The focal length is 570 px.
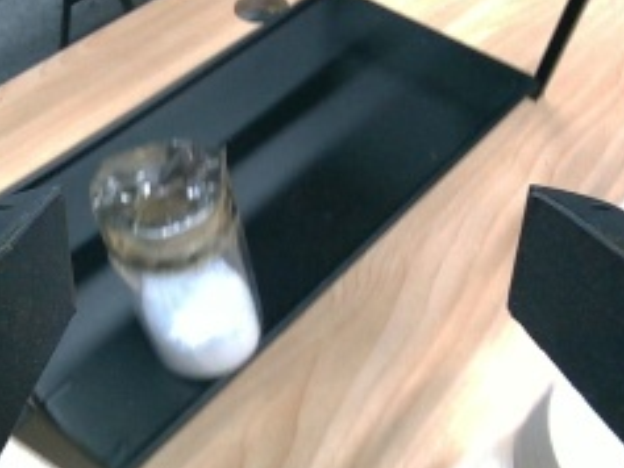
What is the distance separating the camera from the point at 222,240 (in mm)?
214

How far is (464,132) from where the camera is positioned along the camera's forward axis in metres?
0.399

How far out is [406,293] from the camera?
1.060 ft

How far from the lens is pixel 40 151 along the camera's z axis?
395 millimetres

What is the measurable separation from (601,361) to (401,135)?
0.320 m

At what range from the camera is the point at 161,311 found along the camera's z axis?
230 millimetres

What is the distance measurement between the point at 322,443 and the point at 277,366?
0.044m

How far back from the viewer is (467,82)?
0.430m

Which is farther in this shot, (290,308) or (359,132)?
(359,132)

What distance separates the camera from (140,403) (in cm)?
28.0

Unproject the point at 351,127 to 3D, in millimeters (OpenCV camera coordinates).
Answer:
(26, -74, 399)

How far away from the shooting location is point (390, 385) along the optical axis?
0.953 ft

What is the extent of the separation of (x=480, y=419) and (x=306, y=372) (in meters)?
0.084

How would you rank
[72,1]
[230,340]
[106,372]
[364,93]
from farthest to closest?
[72,1] > [364,93] > [106,372] > [230,340]

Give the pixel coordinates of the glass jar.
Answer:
[182, 258]

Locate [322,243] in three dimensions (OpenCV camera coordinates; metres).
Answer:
(0.005, 0.005, 0.339)

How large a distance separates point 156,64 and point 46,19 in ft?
5.371

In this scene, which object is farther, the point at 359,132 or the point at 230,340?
the point at 359,132
